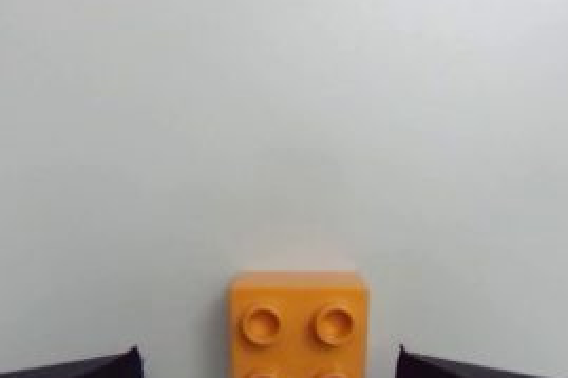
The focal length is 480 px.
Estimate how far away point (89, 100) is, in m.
0.12
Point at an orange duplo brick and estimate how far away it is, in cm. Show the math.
Location: (300, 343)
Edges: (231, 342), (366, 342)
Span in pixels = 366 - 231 = 135 px
Physical span ≈ 3.1 cm
Distance = focal length * physical span / span in pixels = 480 * 3.1 / 135 = 11.0 cm
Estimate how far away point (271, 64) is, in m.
0.12
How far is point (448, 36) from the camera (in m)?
0.12
